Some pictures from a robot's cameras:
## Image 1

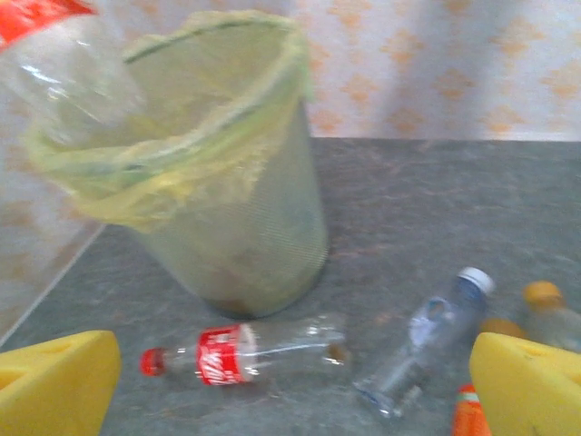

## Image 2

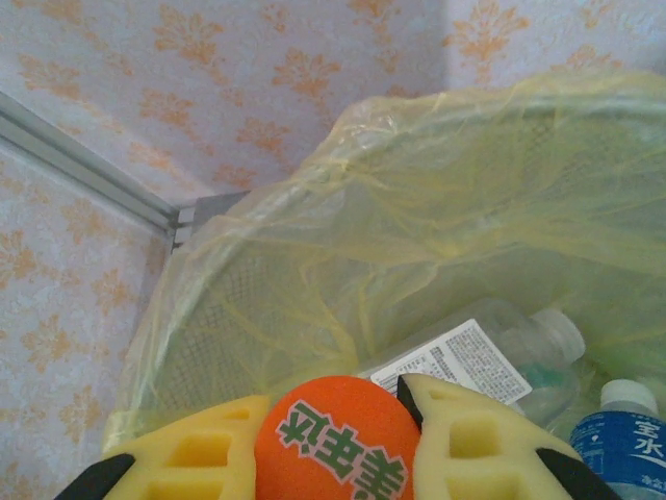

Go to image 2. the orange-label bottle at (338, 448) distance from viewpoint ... 0.070 m
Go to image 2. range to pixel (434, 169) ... 0.152 m
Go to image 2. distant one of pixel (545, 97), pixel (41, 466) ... Pixel (41, 466)
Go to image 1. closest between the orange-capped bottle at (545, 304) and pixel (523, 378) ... Pixel (523, 378)
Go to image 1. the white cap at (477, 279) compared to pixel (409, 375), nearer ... Pixel (409, 375)
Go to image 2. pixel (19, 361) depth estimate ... 0.396 m
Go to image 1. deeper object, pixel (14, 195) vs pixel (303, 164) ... Pixel (14, 195)
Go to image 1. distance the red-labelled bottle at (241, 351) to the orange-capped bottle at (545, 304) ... 0.302 m
